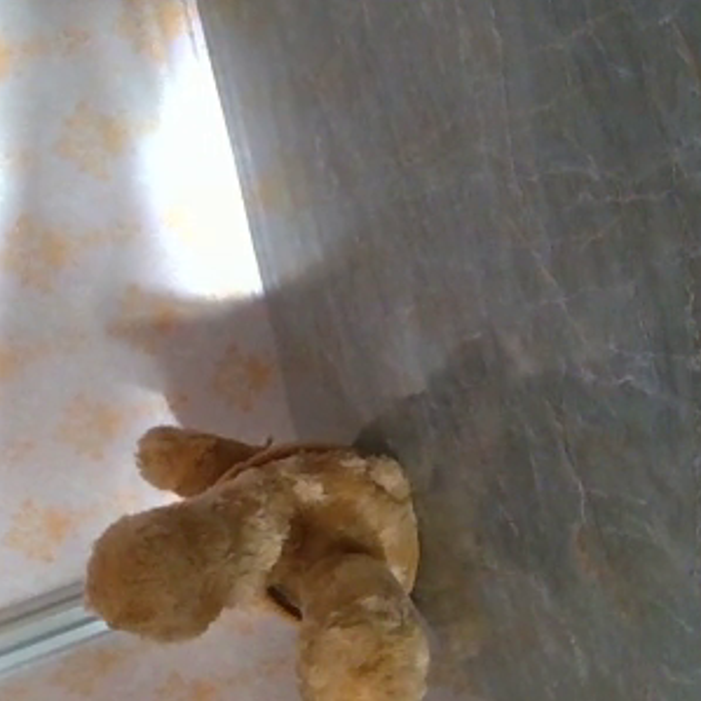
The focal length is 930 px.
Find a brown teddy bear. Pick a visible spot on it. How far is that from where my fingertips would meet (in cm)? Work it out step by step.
Where the fingertips would meet: at (309, 627), depth ≈ 9.4 cm
Brown teddy bear: at (301, 531), depth ≈ 48.1 cm
Forward = object depth − fingertip depth = 48.1 − 9.4 = 38.7 cm
Right of the fingertips ≈ 0.0 cm
Down from the fingertips ≈ 9.3 cm
Straight-line distance = √(forward² + right² + down²) = √(38.7² + 0.0² + 9.3²) = 39.8 cm
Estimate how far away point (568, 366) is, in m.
0.300
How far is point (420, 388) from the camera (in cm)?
44.4
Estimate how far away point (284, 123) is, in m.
0.530
